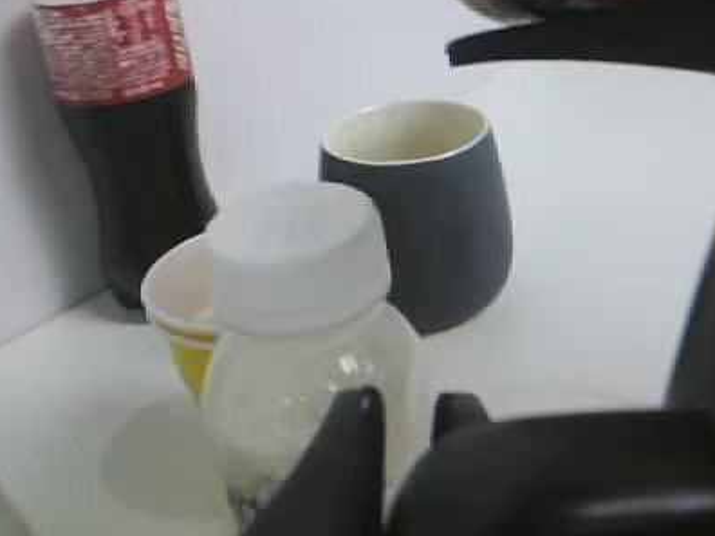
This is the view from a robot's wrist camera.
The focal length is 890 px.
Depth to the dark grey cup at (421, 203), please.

37.0 centimetres.

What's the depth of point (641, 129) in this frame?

56.7 centimetres.

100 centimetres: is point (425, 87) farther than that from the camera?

No.

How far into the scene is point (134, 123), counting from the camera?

40.0 centimetres.

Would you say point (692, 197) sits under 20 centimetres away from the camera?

No.

